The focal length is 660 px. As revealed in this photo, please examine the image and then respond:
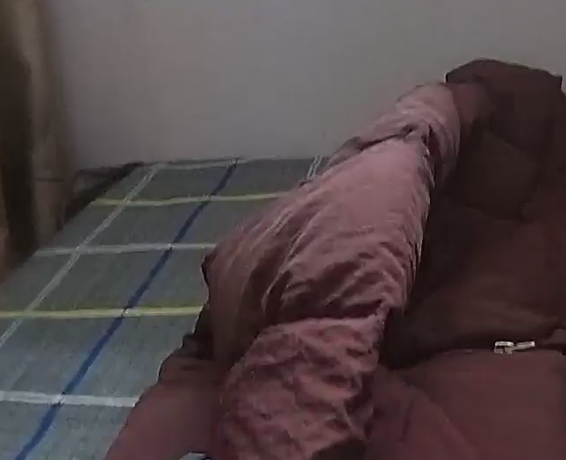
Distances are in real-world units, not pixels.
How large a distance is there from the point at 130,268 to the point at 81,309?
0.07 m

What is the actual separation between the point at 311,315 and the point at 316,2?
60.2cm

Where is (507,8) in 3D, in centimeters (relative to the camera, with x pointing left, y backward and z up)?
(-24.6, -69.4, 26.4)

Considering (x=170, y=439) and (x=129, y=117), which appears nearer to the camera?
(x=170, y=439)

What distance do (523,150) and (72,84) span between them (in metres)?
0.61

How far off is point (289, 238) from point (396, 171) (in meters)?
0.06

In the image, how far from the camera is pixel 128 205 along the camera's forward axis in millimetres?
742

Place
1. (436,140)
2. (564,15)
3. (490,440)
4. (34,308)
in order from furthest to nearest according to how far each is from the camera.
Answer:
1. (564,15)
2. (34,308)
3. (436,140)
4. (490,440)

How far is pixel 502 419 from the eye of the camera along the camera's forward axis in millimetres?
290

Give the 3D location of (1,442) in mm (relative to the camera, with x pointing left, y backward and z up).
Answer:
(196, -391, -130)

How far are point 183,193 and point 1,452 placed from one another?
0.41 metres

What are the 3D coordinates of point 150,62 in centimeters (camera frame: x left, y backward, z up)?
(18.1, -83.0, 21.9)

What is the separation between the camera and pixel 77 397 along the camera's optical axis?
0.42 m

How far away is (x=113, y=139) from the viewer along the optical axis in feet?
2.90

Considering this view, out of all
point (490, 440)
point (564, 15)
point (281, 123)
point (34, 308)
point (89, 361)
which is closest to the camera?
point (490, 440)

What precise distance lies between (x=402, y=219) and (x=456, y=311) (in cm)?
15.6

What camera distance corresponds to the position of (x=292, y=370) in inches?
8.14

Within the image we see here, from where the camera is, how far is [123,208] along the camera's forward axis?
73.7 centimetres

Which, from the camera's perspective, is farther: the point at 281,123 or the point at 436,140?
the point at 281,123

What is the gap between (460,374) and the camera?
1.082 ft

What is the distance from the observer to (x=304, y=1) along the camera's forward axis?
75.4cm

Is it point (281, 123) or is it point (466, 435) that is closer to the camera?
point (466, 435)

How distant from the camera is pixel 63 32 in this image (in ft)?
2.77
